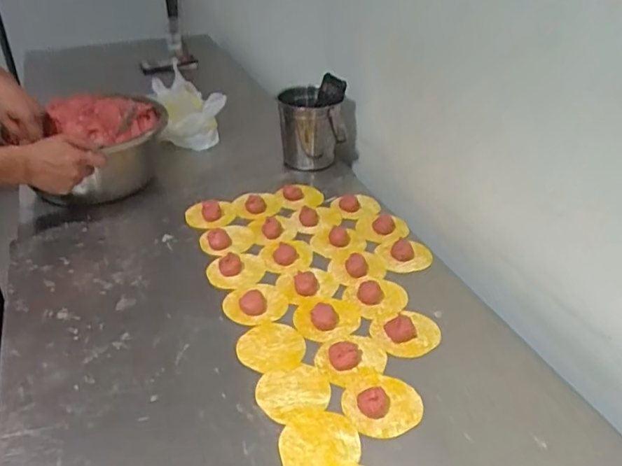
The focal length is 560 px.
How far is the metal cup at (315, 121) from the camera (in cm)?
108.4
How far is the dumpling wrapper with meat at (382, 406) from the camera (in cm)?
60.7
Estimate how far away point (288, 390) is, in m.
0.63
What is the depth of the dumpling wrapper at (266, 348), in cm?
69.3
